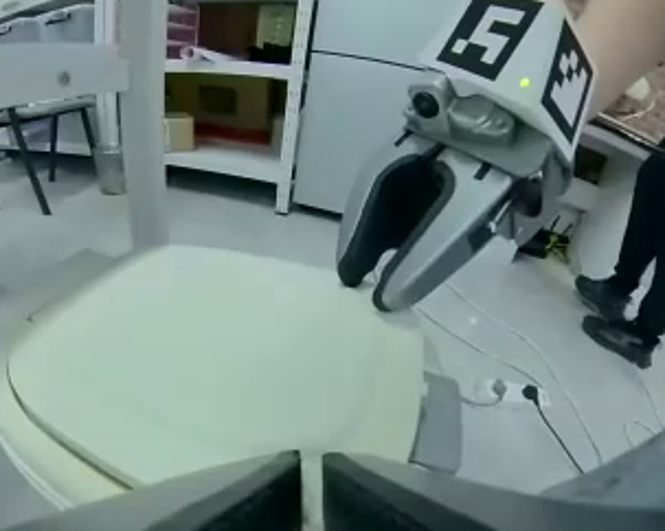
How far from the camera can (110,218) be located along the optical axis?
1.219m

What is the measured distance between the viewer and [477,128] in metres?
0.172

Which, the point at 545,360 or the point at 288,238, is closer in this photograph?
the point at 545,360

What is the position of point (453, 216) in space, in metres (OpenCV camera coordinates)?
(0.064, -0.026, 0.171)

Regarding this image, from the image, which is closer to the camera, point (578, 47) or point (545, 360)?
point (578, 47)

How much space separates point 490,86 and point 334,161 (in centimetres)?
127.4

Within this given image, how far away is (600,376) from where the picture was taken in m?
0.875

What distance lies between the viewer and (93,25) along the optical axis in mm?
1206

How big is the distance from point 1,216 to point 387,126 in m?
1.744

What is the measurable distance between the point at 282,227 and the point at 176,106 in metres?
1.232

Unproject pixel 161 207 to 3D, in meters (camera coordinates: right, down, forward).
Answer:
(-0.241, -0.086, 0.432)

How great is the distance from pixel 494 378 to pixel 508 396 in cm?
10.1

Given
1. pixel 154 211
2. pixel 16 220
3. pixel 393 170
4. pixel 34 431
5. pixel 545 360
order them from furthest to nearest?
pixel 16 220 > pixel 545 360 > pixel 154 211 > pixel 393 170 > pixel 34 431

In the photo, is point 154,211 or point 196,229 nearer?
point 154,211

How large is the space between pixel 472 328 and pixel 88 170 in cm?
217.3

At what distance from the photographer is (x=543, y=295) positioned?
1.263 metres

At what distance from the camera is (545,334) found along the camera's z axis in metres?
1.018

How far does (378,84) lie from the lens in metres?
1.203

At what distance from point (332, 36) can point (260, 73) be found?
31.8 centimetres

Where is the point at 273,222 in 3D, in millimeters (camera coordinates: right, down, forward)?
(-254, -187, 1411)

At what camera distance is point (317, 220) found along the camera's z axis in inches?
59.01

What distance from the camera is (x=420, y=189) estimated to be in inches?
9.16

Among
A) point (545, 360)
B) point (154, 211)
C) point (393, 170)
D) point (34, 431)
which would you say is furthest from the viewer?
point (545, 360)
